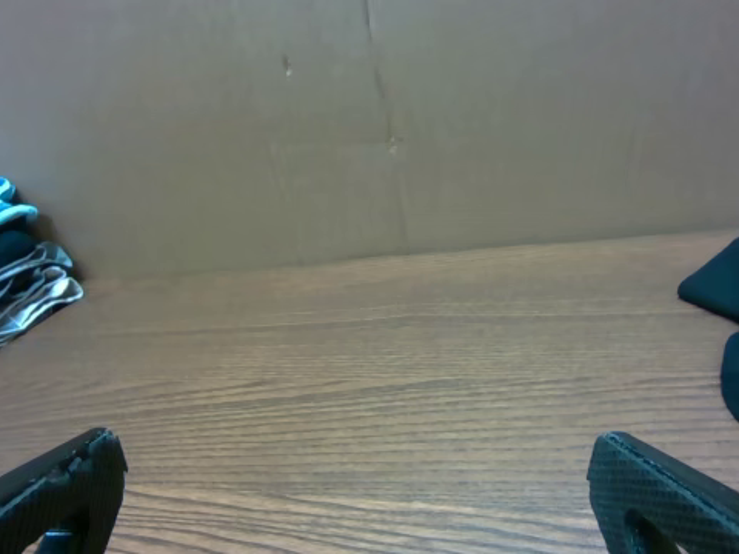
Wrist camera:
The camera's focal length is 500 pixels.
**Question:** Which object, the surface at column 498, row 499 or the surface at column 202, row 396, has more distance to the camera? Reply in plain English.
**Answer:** The surface at column 202, row 396, it's more distant.

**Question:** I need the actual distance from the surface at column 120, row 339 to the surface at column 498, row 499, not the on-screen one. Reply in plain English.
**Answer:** Around 0.456 m.

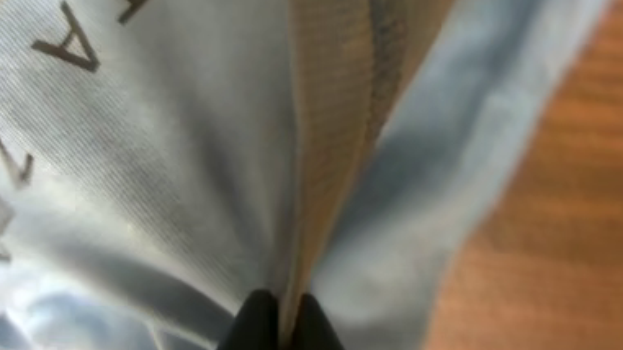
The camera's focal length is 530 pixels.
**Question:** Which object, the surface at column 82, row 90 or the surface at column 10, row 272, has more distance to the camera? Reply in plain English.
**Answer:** The surface at column 10, row 272, it's more distant.

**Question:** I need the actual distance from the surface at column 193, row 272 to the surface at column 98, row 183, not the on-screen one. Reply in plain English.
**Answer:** Around 0.030 m.

